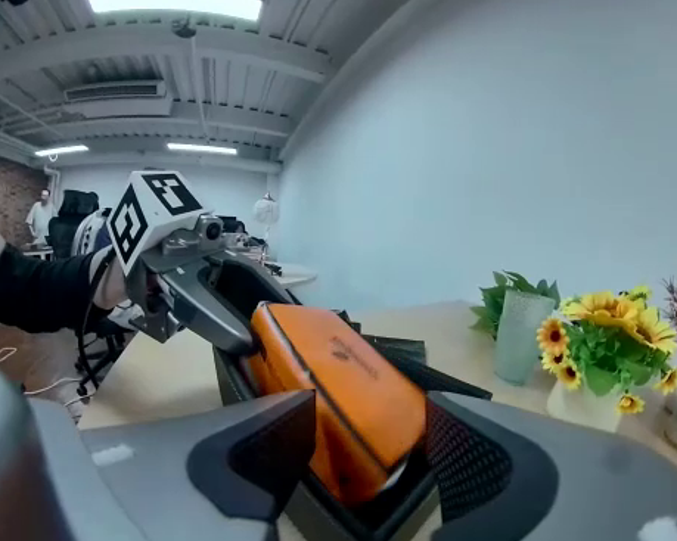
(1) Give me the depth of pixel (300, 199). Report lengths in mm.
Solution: Its depth is about 3211 mm.
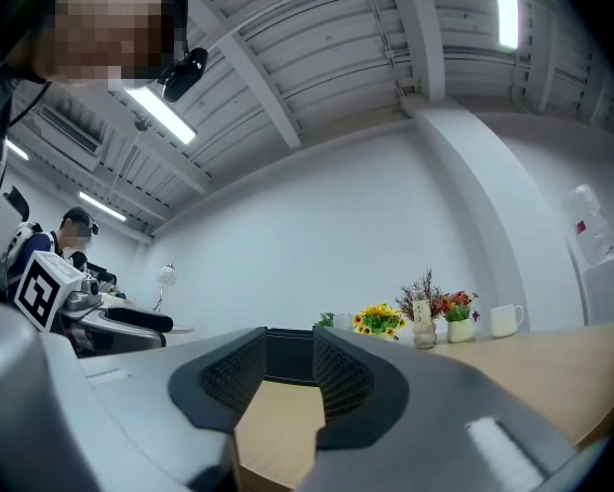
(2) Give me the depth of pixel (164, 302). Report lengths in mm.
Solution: Its depth is about 2005 mm.
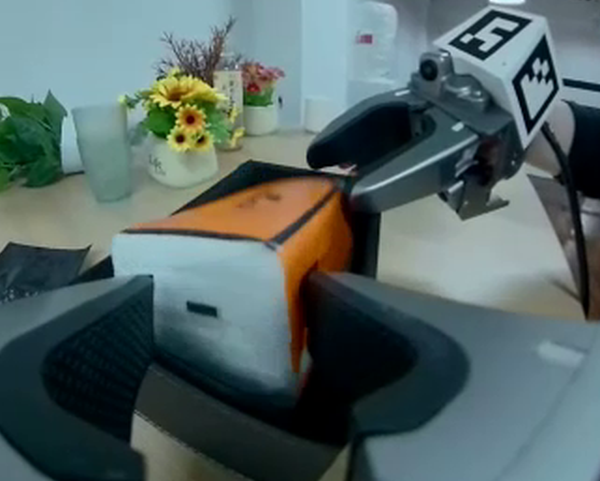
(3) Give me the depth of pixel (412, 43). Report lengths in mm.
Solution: Its depth is about 3759 mm.
